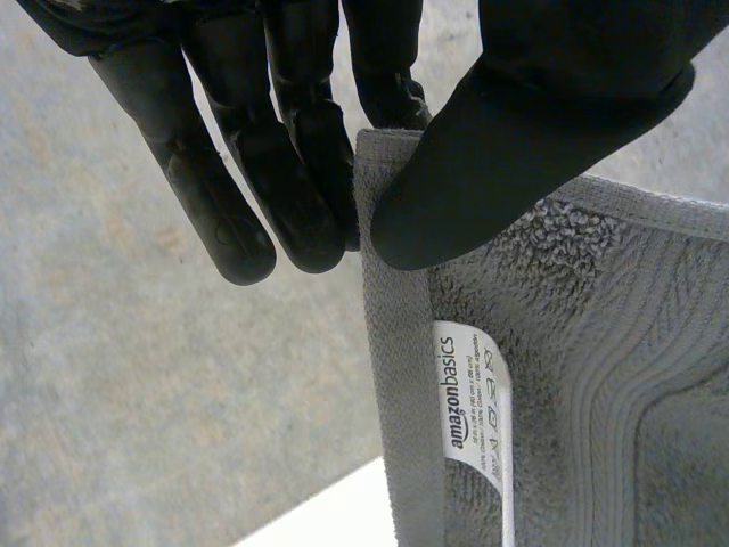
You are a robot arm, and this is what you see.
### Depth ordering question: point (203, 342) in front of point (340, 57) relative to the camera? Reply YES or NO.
YES

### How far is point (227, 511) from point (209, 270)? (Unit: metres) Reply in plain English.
As the crow flies, point (227, 511) to point (209, 270) is 0.323m.

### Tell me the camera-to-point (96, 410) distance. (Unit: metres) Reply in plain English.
The depth of point (96, 410) is 0.561m.

